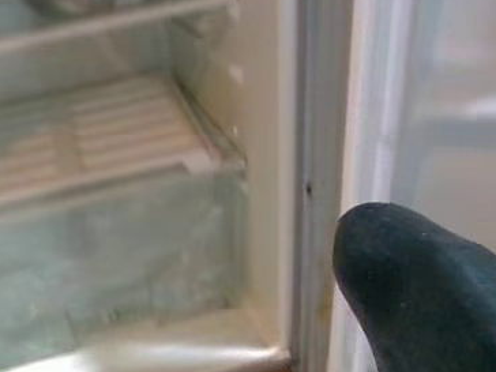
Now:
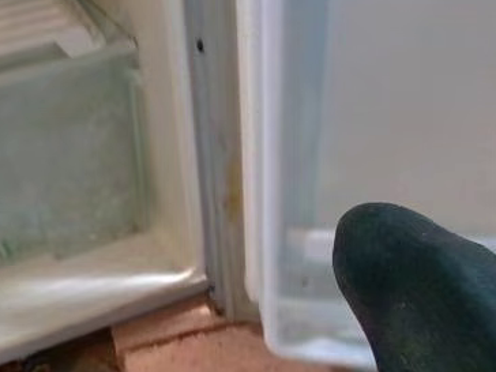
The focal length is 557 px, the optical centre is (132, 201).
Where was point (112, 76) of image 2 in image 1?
[223, 185]
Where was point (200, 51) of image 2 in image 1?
[308, 192]
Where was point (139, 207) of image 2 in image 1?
[232, 286]
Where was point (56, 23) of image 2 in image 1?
[180, 142]
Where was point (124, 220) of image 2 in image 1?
[218, 295]
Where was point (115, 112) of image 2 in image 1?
[221, 211]
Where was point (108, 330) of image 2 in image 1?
out of view
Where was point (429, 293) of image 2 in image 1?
on the gripper
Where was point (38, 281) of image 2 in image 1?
[143, 344]
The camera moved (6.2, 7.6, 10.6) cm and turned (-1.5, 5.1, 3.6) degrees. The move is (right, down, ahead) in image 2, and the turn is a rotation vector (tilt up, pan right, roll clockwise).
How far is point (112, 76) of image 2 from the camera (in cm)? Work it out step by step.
In image 1: (223, 185)
Lens distortion: small
Without the rotation = (223, 185) rotated by (1.5, -5.1, -3.6) degrees = (171, 167)
Parallax in y = 167 - 76 = 91 px
Pixels from centre = 167 - 201 = -34 px
Depth = (focal length * move down - pixels from centre * move ahead) / parallax = (557 * 7.6 - (-34) * 10.6) / 91 = (4233.2 - (-360.4)) / 91 = 4593.6 / 91 = 50.5 cm
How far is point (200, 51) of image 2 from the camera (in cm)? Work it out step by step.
In image 1: (308, 192)
Lens distortion: small
Without the rotation = (308, 192) rotated by (1.5, -5.1, -3.6) degrees = (254, 169)
Parallax in y = 169 - 51 = 118 px
Pixels from centre = 169 - 201 = -32 px
Depth = (focal length * move down - pixels from centre * move ahead) / parallax = (557 * 7.6 - (-32) * 10.6) / 118 = (4233.2 - (-339.2)) / 118 = 4572.4 / 118 = 38.7 cm
